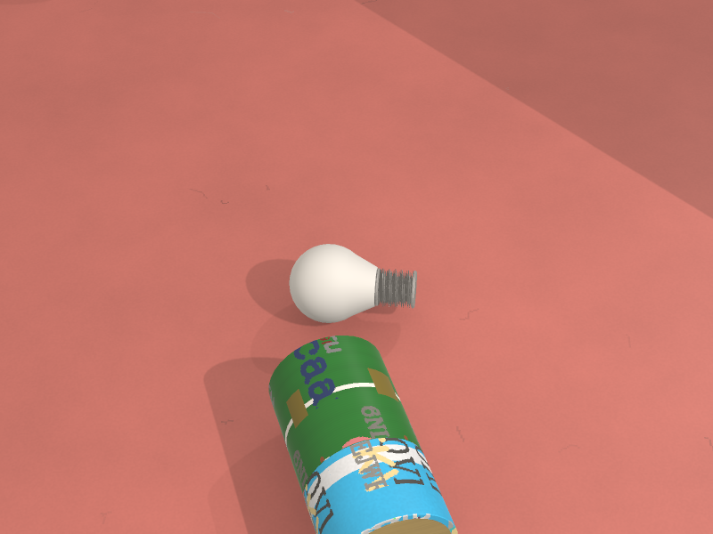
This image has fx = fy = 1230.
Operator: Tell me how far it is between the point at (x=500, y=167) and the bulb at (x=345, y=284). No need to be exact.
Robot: 10 cm.
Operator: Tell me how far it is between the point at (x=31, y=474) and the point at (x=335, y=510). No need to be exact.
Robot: 9 cm.
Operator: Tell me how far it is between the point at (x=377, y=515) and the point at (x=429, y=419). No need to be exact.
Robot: 7 cm.
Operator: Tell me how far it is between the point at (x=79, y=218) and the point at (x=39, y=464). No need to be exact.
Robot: 10 cm.
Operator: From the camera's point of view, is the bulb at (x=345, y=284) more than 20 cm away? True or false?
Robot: True.
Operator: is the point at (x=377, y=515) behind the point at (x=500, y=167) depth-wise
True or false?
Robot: False.
